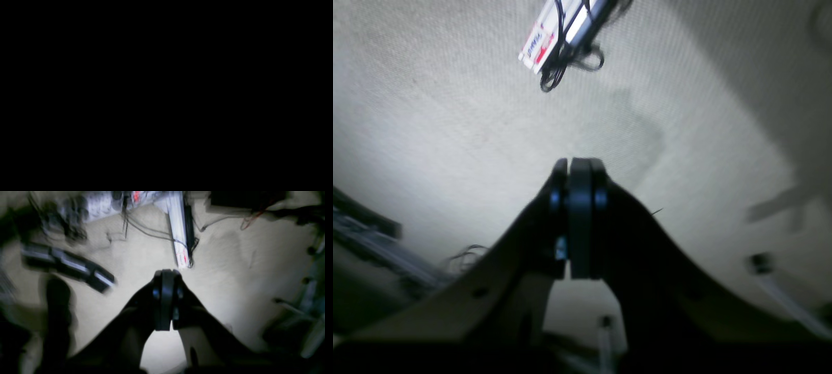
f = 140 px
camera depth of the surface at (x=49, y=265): 638 mm
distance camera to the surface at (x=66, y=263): 645 mm
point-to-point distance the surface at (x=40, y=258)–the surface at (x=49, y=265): 43 mm
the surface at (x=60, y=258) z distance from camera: 632 mm
